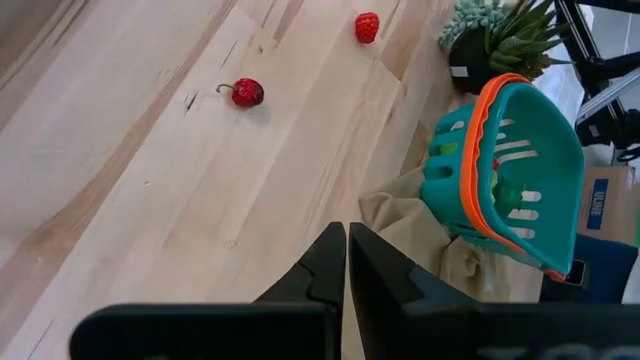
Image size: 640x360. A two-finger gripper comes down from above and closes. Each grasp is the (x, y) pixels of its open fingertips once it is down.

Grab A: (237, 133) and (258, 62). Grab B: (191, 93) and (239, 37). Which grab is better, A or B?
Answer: A

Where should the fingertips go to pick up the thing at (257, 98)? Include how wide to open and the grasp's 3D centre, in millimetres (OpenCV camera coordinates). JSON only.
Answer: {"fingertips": [[242, 121], [243, 68]], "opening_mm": 41, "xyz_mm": [-60, -66, 245]}

